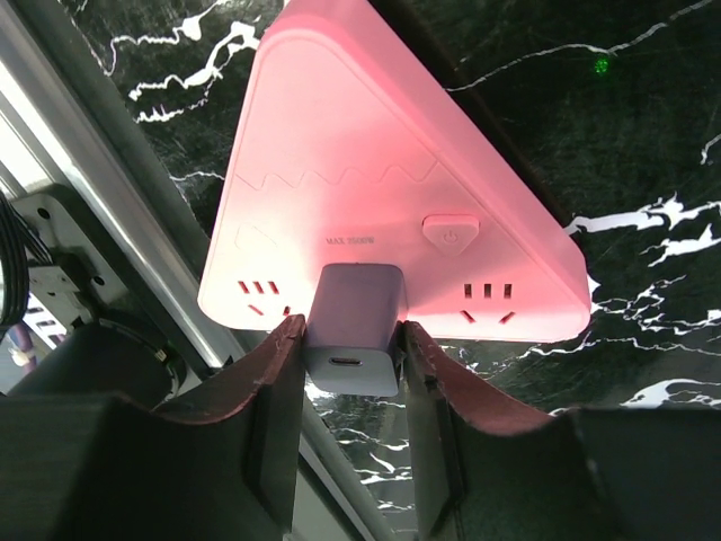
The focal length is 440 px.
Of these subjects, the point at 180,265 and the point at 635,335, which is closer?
the point at 635,335

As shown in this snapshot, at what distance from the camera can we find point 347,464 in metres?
0.304

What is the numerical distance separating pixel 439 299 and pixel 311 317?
46 mm

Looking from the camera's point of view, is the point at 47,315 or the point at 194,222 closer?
the point at 194,222

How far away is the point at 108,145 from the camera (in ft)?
0.676

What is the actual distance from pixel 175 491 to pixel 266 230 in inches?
4.05

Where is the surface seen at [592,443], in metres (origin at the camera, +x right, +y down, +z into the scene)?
(0.020, 0.014, 0.037)

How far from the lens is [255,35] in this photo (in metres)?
0.145

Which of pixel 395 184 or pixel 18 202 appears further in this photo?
pixel 18 202

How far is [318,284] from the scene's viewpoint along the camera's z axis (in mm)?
145

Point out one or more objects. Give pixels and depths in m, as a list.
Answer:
- rail (125, 215): 0.215 m
- plug (357, 321): 0.133 m

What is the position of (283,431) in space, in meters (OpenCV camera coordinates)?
(-0.017, 0.034, 0.096)

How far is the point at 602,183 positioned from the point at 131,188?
208 millimetres

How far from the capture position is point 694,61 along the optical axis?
4.86 inches

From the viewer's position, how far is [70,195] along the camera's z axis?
0.206 meters

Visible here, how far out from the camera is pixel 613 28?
0.123m

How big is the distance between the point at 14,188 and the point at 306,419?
0.206 m

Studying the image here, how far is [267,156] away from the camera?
0.403 ft
